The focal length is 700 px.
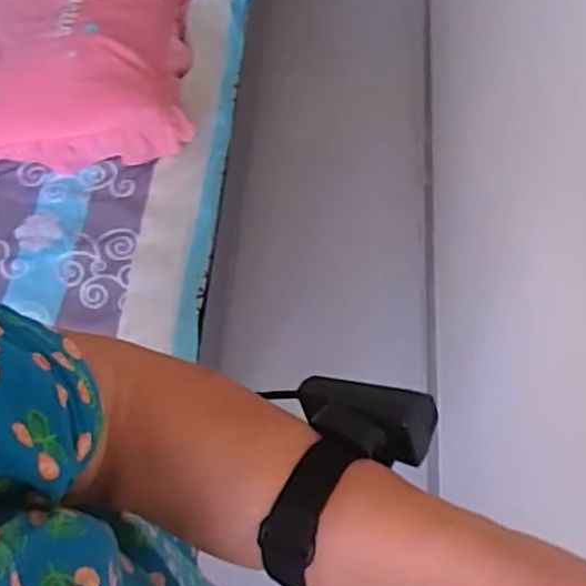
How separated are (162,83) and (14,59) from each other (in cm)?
23.9

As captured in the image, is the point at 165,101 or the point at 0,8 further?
the point at 0,8

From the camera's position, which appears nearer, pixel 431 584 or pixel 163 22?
pixel 431 584

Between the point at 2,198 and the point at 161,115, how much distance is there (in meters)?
0.281

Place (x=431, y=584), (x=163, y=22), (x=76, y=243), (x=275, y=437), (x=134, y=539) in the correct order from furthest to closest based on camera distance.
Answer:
(x=163, y=22)
(x=76, y=243)
(x=134, y=539)
(x=275, y=437)
(x=431, y=584)

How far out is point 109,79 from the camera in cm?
104.4

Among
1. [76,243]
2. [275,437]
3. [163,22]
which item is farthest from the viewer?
[163,22]

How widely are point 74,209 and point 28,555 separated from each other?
0.883 meters

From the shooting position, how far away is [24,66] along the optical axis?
1089 mm

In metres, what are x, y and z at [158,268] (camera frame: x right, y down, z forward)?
(-0.195, -0.037, 1.020)

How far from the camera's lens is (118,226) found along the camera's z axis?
40.93 inches

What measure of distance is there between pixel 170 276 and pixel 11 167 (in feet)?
1.029

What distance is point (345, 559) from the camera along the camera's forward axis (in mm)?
316

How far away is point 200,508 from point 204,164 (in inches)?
31.73

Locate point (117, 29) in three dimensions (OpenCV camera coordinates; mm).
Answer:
(-285, -427, 1114)

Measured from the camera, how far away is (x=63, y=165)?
1.073 m

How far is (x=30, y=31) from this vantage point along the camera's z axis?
1106mm

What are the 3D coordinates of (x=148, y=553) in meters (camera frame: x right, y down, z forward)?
(-0.081, 0.145, 0.407)

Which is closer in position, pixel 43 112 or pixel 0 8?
pixel 43 112

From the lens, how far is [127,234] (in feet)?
3.375

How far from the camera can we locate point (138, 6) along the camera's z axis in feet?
3.719

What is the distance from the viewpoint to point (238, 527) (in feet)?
1.108

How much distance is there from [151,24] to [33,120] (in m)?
0.250
